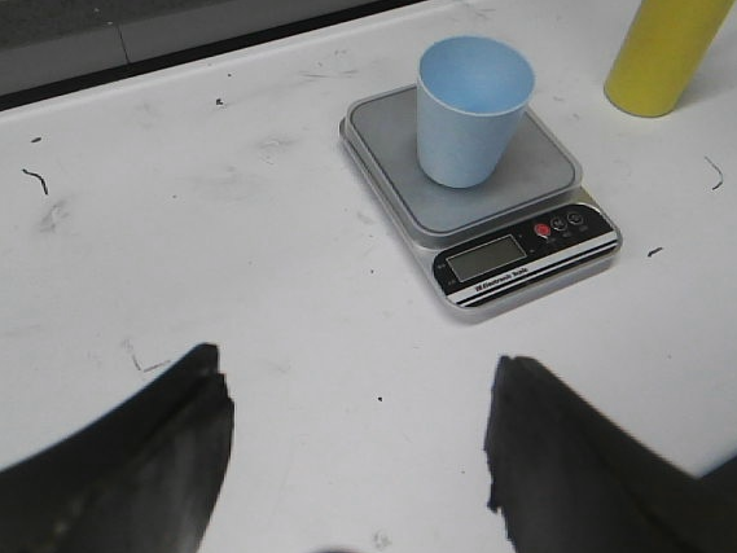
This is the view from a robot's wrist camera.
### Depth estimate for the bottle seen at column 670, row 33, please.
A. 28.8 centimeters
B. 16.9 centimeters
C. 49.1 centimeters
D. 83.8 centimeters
C

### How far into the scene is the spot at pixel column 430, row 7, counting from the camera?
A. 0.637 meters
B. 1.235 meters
A

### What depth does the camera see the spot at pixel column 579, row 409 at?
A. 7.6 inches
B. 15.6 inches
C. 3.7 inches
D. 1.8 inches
C

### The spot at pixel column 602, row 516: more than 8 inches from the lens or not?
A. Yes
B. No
B

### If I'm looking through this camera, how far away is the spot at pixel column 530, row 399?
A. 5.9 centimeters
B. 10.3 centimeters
B

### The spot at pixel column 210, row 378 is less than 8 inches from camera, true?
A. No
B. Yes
B

